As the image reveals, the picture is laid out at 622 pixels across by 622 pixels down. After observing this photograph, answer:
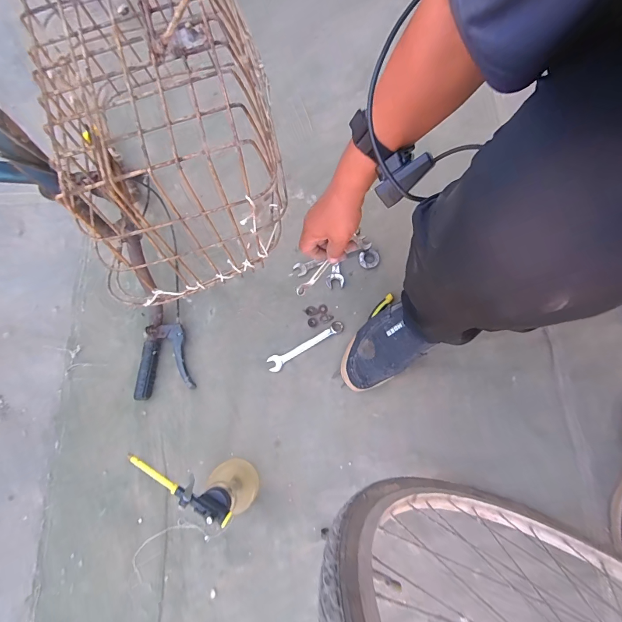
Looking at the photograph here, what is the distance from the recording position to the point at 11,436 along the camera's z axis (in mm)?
598

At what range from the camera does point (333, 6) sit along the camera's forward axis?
2.862ft

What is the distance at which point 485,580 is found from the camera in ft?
1.630

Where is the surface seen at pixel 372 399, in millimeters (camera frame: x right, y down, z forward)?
(109, 156, 621)

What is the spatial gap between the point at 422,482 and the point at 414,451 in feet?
0.303

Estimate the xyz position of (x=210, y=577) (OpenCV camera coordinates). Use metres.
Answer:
(-0.154, 0.408, 0.535)

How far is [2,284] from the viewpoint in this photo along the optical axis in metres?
0.672

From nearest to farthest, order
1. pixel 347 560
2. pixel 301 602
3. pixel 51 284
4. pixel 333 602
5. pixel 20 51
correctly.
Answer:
pixel 333 602 → pixel 347 560 → pixel 301 602 → pixel 51 284 → pixel 20 51

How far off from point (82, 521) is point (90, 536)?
0.026 metres

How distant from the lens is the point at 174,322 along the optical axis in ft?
2.121

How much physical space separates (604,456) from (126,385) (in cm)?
84.2

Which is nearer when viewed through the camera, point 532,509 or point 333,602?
point 333,602

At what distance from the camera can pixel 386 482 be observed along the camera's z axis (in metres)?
0.462

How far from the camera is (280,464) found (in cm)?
59.0

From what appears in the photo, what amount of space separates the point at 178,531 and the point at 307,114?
83.2 centimetres

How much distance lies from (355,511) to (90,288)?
614 mm

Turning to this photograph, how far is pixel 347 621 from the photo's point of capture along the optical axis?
22.9 centimetres

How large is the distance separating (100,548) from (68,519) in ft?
0.226

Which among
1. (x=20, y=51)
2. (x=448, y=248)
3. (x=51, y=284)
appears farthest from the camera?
(x=20, y=51)

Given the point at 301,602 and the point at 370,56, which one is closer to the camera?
the point at 301,602

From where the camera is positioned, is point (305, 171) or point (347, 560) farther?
point (305, 171)

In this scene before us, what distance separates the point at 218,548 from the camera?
0.549 meters

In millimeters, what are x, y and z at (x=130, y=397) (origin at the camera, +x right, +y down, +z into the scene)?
(-317, 151, 614)
